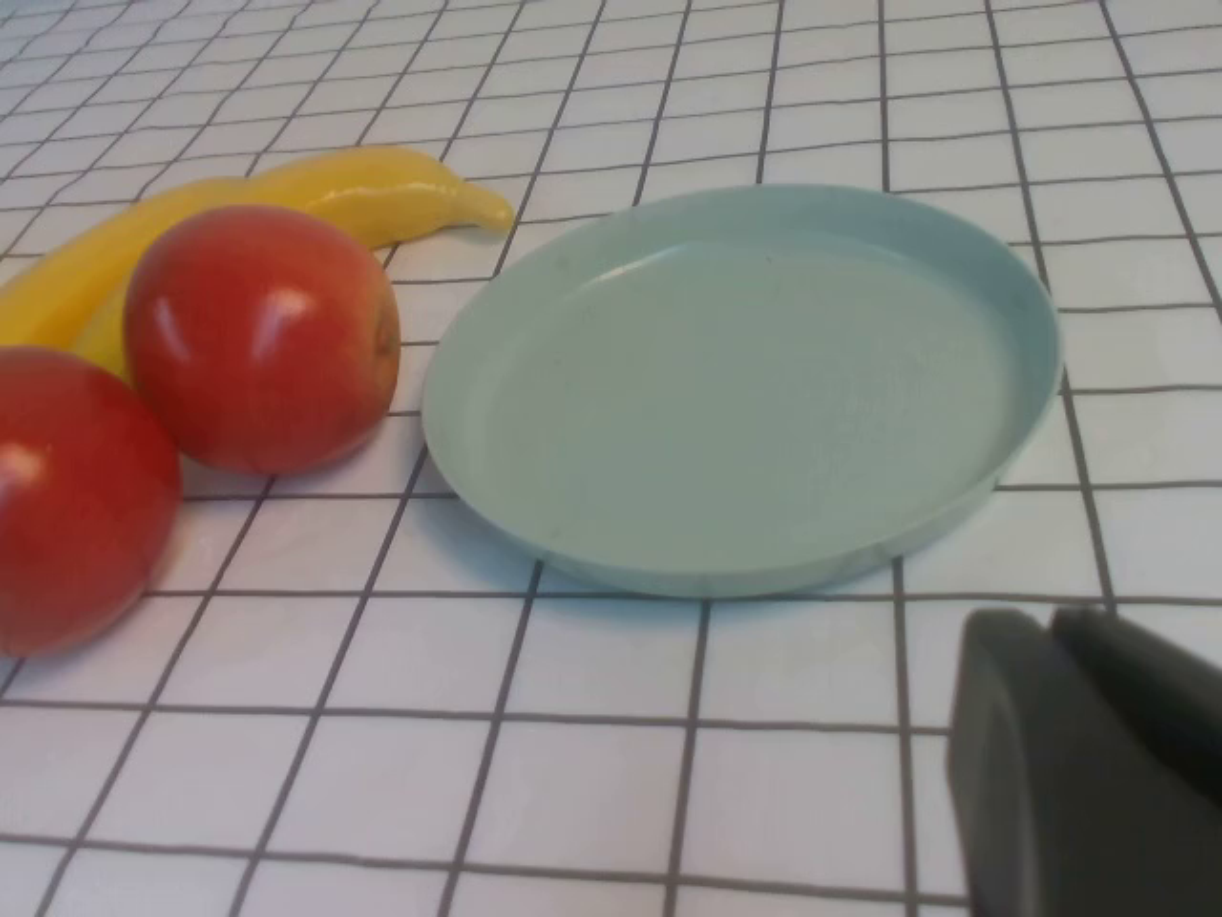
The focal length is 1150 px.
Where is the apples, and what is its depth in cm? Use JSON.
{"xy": [67, 495], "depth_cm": 29.4}
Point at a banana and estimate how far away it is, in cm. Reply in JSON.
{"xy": [382, 186], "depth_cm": 45.0}
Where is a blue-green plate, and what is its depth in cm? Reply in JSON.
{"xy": [747, 383], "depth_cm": 36.9}
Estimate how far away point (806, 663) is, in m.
0.29
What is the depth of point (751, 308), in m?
0.40
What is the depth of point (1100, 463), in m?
0.32
